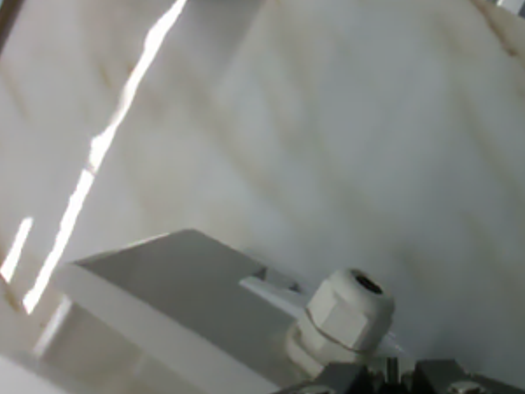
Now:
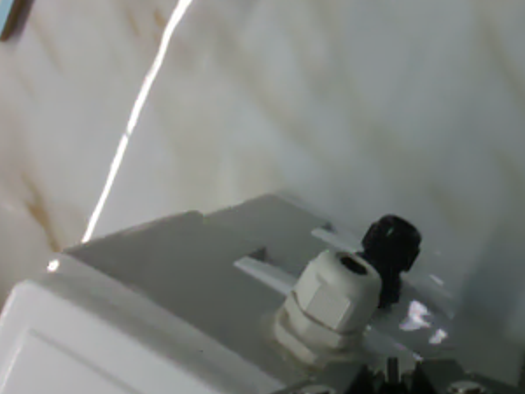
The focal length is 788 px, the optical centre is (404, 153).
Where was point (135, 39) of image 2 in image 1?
[106, 90]
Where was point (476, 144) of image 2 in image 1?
[446, 207]
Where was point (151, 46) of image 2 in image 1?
[121, 98]
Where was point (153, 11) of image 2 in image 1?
[126, 64]
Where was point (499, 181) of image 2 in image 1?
[467, 244]
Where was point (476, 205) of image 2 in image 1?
[444, 268]
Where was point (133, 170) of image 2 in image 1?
[97, 222]
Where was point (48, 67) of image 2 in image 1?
[13, 115]
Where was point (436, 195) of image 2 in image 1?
[405, 256]
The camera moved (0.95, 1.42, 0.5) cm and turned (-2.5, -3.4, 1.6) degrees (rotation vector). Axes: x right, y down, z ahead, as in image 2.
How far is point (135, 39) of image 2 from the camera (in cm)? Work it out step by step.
In image 1: (106, 90)
Lens distortion: small
Without the rotation = (106, 90) rotated by (2.5, 3.4, -1.6) degrees = (155, 64)
Shift in y = 64 − 39 = 25 px
Pixels from centre = 64 − 153 = -89 px
Depth = (focal length × move down − pixels from centre × move ahead) / shift = (788 × 1.42 − (-89) × 0.5) / 25 = (1118.96 − (-44.5)) / 25 = 1163.46 / 25 = 46.5 cm
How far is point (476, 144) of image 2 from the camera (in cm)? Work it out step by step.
In image 1: (446, 207)
Lens distortion: small
Without the rotation = (446, 207) rotated by (2.5, 3.4, -1.6) degrees = (494, 171)
Shift in y = 171 − 144 = 27 px
Pixels from centre = 171 − 153 = 18 px
Depth = (focal length × move down − pixels from centre × move ahead) / shift = (788 × 1.42 − 18 × 0.5) / 27 = (1118.96 − 9) / 27 = 1109.96 / 27 = 41.1 cm
